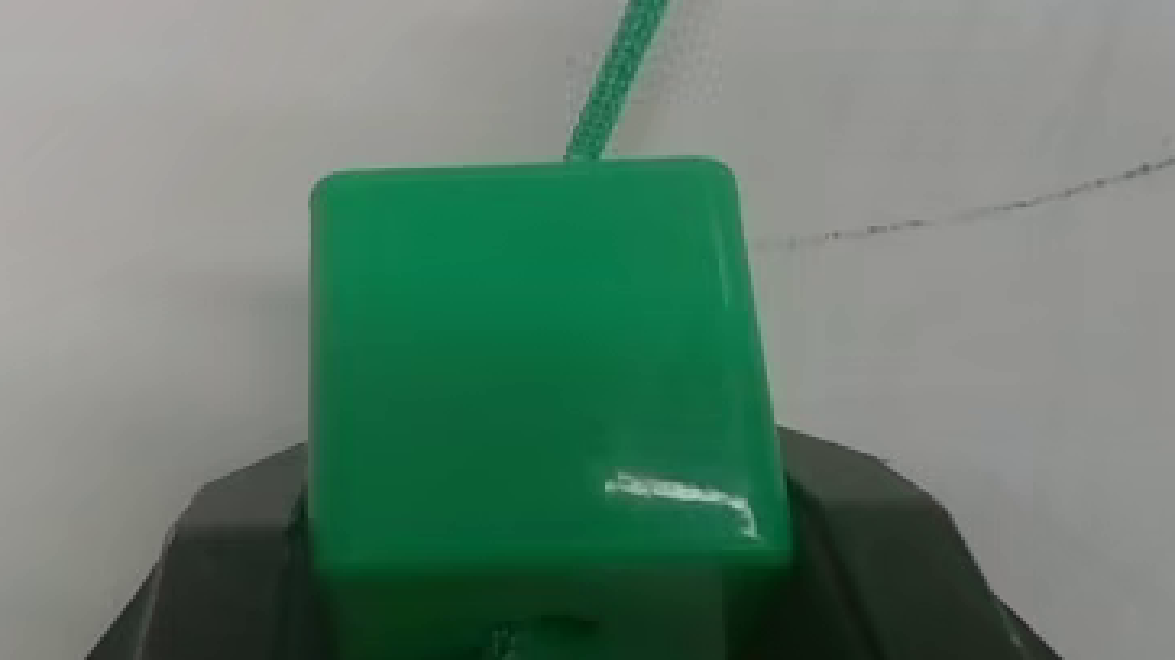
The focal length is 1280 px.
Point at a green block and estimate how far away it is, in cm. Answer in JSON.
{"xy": [545, 435], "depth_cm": 7.7}
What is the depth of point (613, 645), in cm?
8.6
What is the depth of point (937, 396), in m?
0.109
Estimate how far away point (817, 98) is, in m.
0.115
